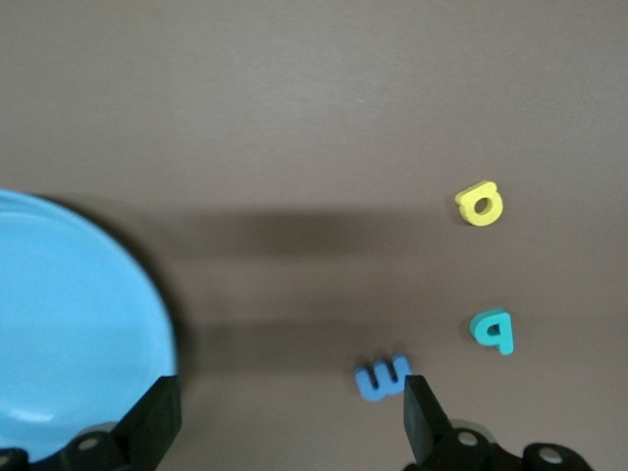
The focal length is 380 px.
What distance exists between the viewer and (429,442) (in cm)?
11.5

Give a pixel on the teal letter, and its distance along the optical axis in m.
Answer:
[492,331], 0.259 m

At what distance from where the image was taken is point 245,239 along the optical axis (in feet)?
0.786

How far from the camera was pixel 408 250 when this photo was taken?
24.6 cm

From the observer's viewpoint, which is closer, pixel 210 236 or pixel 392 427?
pixel 210 236

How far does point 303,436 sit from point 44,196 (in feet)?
0.762

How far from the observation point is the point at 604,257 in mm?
254

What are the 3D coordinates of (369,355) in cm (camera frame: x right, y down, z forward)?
(3.6, 8.0, 26.1)

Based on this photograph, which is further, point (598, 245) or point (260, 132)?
point (598, 245)

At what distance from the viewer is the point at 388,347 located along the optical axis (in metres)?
0.260

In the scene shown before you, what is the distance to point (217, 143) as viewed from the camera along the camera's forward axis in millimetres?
227

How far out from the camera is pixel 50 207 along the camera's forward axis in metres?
0.204

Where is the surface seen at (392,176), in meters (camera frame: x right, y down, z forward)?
(0.046, -0.039, 0.236)

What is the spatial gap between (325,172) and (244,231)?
62 mm

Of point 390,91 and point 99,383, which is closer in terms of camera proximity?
point 390,91

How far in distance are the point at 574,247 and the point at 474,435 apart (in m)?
0.202

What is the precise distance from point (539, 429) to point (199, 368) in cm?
25.2

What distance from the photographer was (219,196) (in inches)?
9.18

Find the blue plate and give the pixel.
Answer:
(69, 314)
